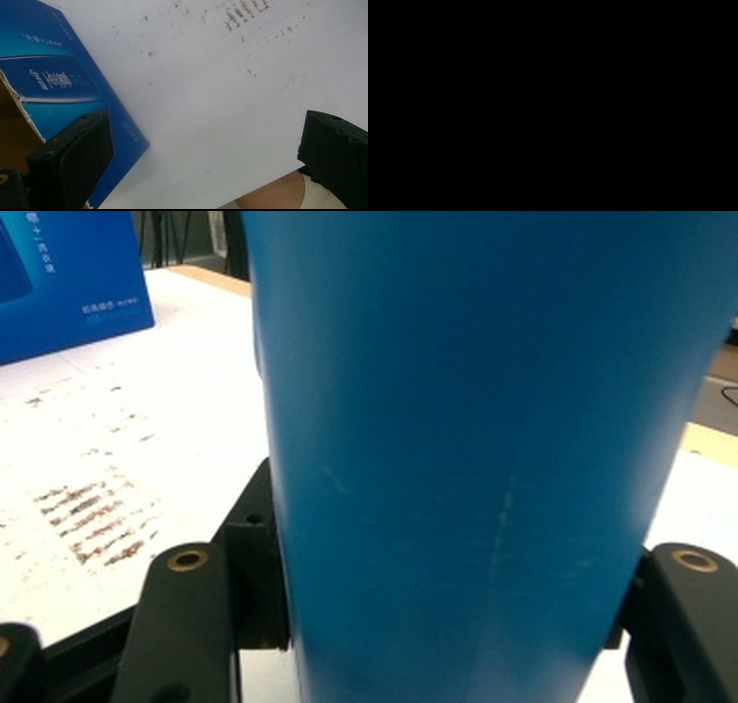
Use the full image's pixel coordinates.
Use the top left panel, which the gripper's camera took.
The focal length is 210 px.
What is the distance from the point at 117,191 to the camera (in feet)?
1.146

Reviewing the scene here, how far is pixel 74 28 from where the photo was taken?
1.033 feet

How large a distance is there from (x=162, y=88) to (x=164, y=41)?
0.069 m

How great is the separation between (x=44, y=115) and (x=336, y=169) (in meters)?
0.200

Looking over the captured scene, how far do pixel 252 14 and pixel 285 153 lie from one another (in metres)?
0.205

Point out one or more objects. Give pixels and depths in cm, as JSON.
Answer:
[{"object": "box", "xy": [52, 70], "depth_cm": 21.7}]

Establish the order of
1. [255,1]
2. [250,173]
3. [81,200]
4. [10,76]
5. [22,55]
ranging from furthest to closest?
[250,173] > [255,1] > [22,55] > [10,76] > [81,200]

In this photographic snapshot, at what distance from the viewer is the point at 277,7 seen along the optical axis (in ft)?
0.923

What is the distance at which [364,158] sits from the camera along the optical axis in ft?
0.203

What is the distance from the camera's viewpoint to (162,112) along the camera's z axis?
1.052 ft

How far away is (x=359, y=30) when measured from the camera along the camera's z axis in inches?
10.84

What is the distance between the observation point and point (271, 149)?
312 millimetres

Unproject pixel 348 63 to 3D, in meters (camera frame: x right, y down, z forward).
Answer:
(0.224, -0.056, 0.283)

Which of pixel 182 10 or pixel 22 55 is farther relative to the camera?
pixel 182 10

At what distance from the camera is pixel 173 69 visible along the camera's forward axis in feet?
1.013

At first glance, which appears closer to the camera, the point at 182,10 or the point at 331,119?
the point at 331,119

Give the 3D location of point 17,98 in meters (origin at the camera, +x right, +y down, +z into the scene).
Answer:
(-0.129, -0.005, 0.161)

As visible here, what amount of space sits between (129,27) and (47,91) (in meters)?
0.158
